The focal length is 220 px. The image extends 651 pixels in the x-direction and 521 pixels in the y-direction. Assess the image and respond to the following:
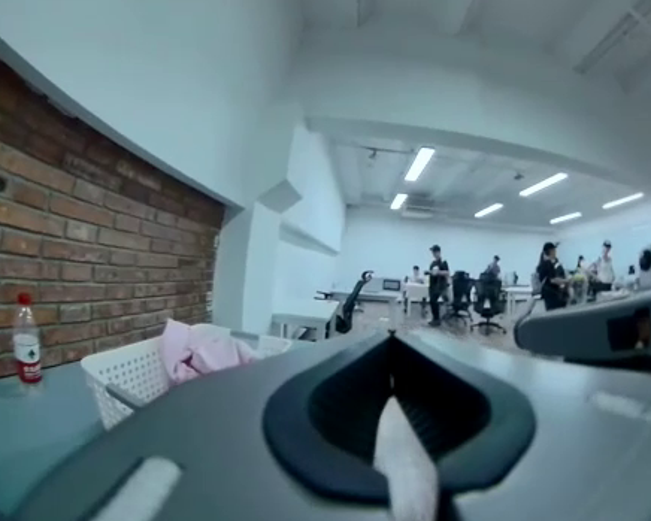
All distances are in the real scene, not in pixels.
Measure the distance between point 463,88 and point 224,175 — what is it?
5.764ft

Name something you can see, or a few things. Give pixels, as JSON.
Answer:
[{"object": "basket", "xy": [130, 375]}]

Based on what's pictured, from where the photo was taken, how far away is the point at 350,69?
4.337 ft

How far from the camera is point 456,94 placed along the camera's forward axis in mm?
1186

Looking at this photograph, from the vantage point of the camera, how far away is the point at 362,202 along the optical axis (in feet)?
15.499

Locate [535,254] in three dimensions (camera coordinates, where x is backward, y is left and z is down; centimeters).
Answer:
(-368.0, -462.6, 6.1)

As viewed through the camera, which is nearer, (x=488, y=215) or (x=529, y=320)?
(x=529, y=320)

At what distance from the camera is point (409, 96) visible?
1249 millimetres

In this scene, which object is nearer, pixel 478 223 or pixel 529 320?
pixel 529 320

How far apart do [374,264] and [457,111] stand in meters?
3.712

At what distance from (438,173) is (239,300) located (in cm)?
372.3

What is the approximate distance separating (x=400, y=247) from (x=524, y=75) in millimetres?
3787

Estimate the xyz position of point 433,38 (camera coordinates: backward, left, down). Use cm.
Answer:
(-119.1, -81.3, -189.7)

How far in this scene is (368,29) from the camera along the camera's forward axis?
4.230ft

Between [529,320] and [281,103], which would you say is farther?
[281,103]

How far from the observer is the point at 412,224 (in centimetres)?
452.9

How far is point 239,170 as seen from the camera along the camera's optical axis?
1.172 m

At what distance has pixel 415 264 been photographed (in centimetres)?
453.1
